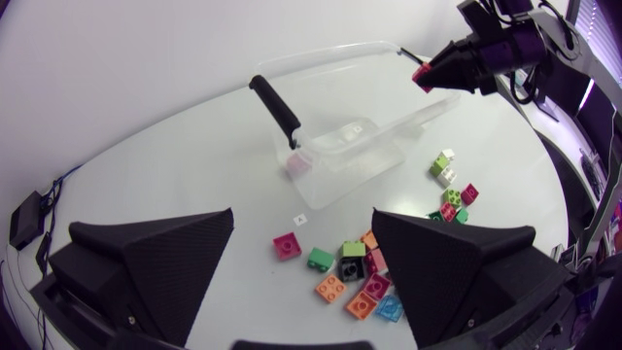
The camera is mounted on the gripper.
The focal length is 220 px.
[request] how far between the point at column 126, row 85 and the point at column 270, row 158
Measure in mm.
[reply] Roughly 371 millimeters
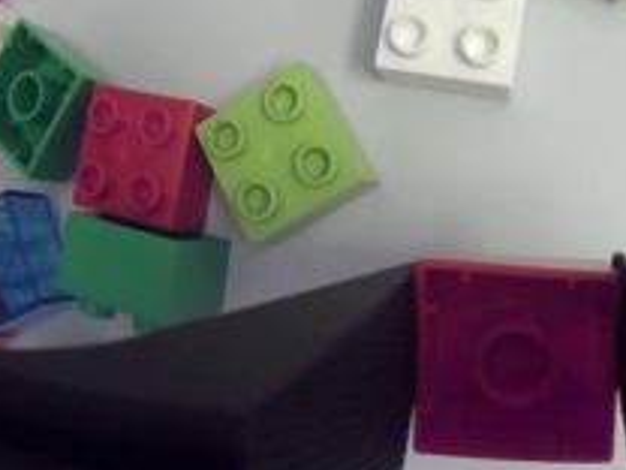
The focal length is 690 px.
[request] how far between the point at column 525, row 396 and the point at column 290, row 49
Measure in mm.
[reply] Roughly 112 millimeters
